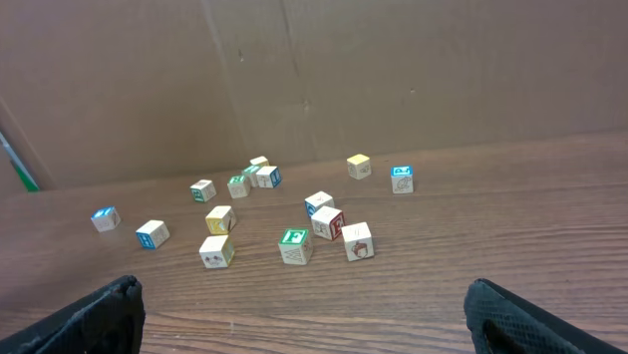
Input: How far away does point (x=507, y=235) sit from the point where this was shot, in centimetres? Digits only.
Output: 36.1
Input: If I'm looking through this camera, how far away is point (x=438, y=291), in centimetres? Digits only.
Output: 31.2
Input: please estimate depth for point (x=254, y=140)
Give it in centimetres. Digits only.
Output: 67.0
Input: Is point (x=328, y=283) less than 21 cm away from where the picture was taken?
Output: no
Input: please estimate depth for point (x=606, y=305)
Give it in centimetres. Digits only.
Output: 26.6
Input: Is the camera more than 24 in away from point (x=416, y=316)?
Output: no
